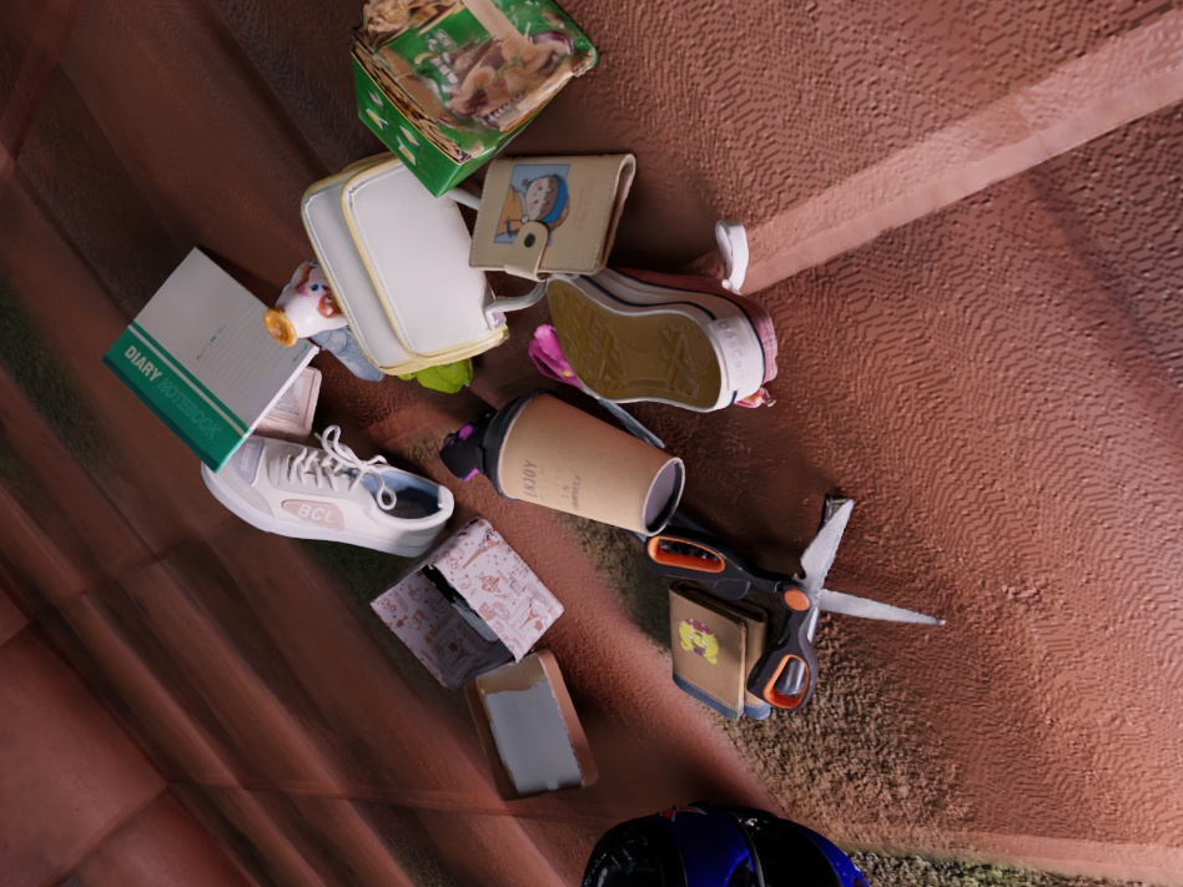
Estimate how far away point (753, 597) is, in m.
0.81
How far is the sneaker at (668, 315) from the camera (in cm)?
72.6
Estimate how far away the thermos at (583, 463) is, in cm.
86.6
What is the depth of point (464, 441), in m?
0.96
